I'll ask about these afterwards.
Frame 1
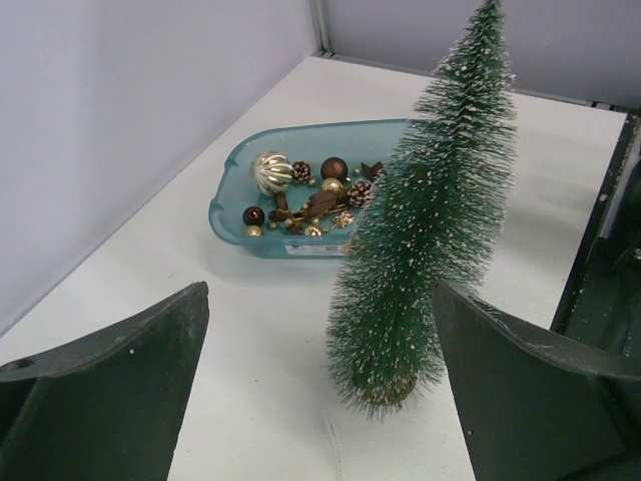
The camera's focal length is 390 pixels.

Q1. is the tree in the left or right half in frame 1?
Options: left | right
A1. right

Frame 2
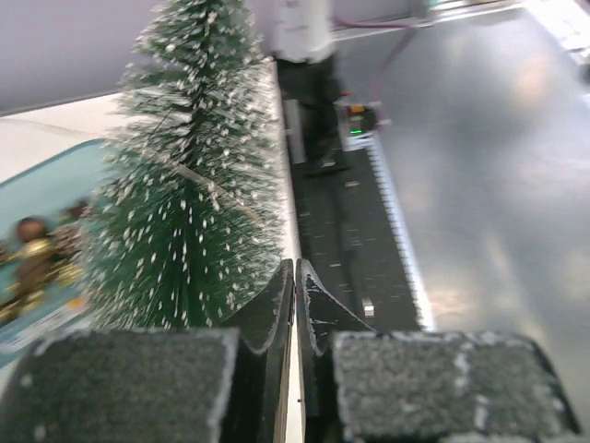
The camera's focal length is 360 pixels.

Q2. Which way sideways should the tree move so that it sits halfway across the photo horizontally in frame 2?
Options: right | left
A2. right

